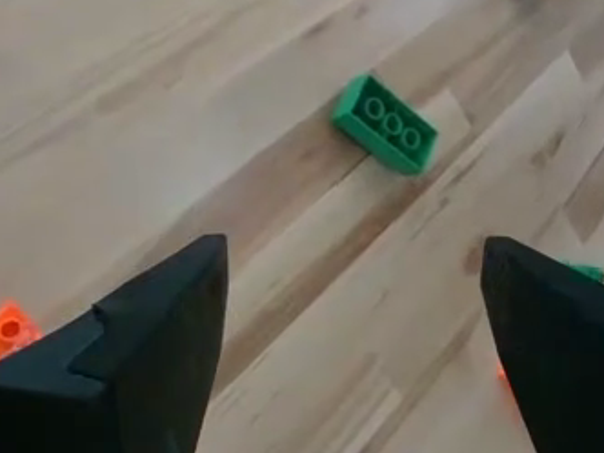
toward the green block @ [377, 120], the camera-relative depth direction for the orange block @ [10, 332]: farther
The vertical direction in the picture that takes the green block @ [377, 120] to the orange block @ [10, 332] is down.
Horizontal move in the image needed to bring the orange block @ [10, 332] to the green block @ [377, 120]: right.
